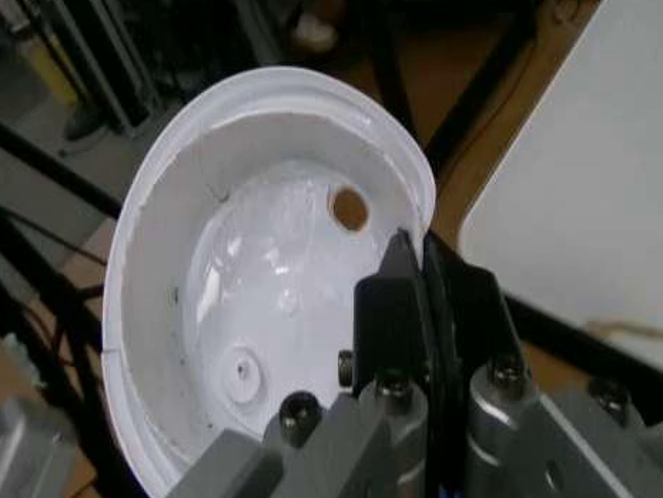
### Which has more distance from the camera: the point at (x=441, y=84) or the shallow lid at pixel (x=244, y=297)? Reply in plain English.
My answer is the point at (x=441, y=84).

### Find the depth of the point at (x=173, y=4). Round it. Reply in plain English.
About 200 centimetres from the camera.

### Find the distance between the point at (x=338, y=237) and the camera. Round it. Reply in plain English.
It's about 17 centimetres away.

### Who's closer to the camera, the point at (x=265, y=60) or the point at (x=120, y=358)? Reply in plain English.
The point at (x=120, y=358) is the nearer one.

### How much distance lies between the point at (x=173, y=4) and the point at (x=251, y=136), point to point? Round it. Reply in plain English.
208 centimetres or so.

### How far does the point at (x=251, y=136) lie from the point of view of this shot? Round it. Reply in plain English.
Approximately 17 centimetres.

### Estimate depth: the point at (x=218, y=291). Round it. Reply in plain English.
Maybe 17 centimetres.

